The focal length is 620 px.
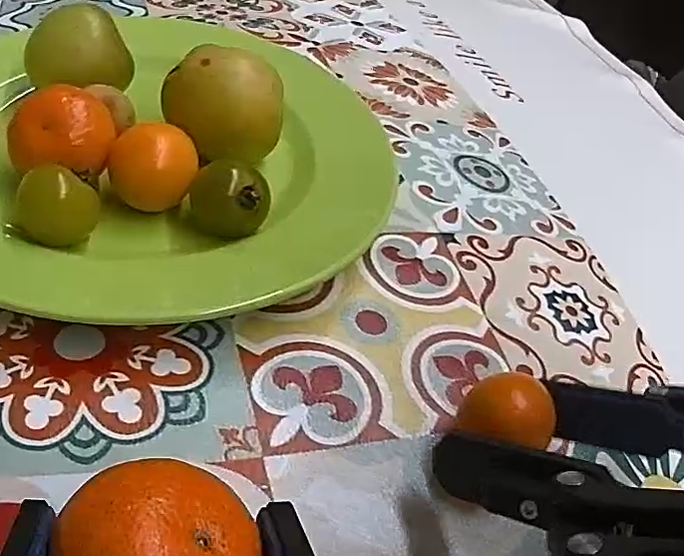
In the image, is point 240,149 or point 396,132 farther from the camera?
point 396,132

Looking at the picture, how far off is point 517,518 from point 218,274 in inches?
4.47

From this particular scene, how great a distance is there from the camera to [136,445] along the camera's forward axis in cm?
15.8

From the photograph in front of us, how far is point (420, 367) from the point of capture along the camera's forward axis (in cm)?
20.7

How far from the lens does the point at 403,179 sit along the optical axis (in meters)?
0.285

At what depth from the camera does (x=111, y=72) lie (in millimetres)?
238

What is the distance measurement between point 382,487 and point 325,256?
7.6 cm

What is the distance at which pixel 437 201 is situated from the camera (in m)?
0.281

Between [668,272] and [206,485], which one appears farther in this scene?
[668,272]

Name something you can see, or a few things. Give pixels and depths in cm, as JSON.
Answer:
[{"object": "small fruit", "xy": [507, 407], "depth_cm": 17.1}, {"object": "patterned runner", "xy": [542, 292], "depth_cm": 25.8}]

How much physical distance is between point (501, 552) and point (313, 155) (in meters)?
0.171

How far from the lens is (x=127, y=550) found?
0.270 feet

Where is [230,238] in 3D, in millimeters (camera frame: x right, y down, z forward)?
(-39, -14, 213)

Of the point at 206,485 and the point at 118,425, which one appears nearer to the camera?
the point at 206,485

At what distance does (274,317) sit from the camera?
0.671 ft

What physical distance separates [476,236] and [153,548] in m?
0.215

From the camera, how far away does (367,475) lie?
17.3 centimetres

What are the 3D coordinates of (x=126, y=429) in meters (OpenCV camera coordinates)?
(-0.060, 0.043, 0.160)
